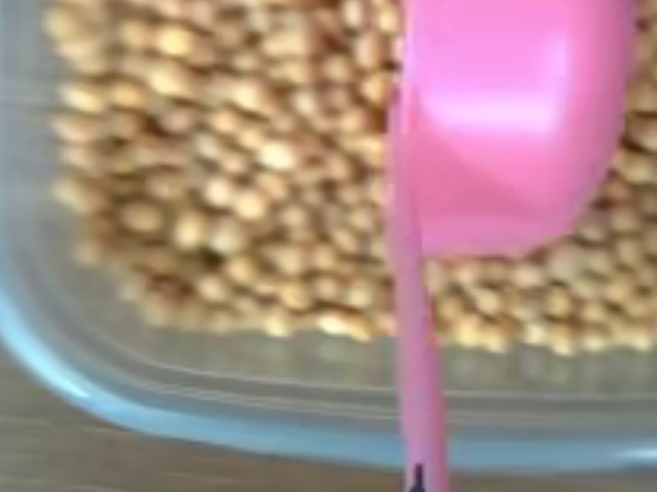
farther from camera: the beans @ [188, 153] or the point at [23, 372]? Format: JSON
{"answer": "point at [23, 372]"}

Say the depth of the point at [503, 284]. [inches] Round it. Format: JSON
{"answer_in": 8}

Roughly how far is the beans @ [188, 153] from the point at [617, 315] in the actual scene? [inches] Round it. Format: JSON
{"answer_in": 3}

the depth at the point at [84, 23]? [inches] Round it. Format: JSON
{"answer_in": 7}

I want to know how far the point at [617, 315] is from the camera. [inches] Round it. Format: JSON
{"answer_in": 8}

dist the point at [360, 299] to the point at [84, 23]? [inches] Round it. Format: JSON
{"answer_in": 3}

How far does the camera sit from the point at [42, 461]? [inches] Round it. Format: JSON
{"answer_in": 10}

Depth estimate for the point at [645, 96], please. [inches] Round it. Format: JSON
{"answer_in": 8}

